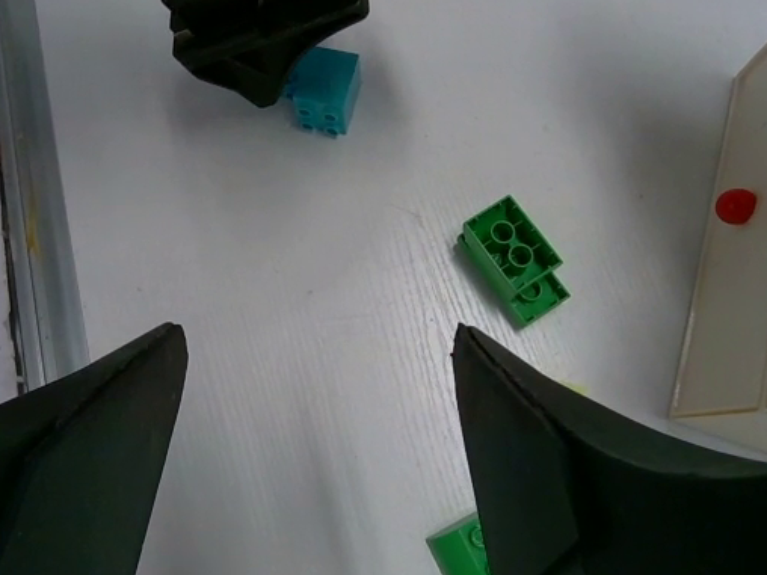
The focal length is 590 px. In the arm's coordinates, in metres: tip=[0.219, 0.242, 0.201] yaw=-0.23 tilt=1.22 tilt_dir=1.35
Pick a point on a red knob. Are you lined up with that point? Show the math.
Red knob: pixel (737, 204)
Spot straight below the gripper: (340, 416)
Gap right in the image ≈ 0.208 m
Gap up in the image ≈ 0.102 m
Image right, in the arm's axes = (cos(yaw), sin(yaw)) = (cos(-0.23), sin(-0.23)) = (0.974, -0.228)
Image up, in the arm's axes = (-sin(yaw), cos(yaw)) = (0.228, 0.974)
Move = gap right × image right + gap up × image up = 0.208 × (0.974, -0.228) + 0.102 × (0.228, 0.974) = (0.226, 0.052) m
New position = tip + move = (0.219, 0.242) + (0.226, 0.052) = (0.445, 0.294) m
Distance to move = √(0.226² + 0.052²) = 0.232 m
Lined up (within 0.02 m)? 0.232 ≥ 0.02, so no
